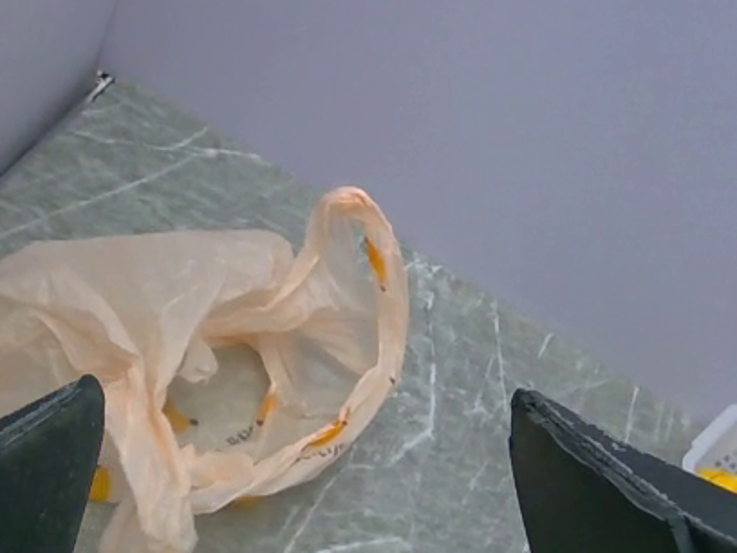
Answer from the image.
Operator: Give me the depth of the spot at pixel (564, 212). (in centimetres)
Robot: 84.1 cm
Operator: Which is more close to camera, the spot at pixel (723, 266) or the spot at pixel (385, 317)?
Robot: the spot at pixel (385, 317)
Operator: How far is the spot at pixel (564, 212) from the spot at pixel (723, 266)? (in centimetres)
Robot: 19.9 cm
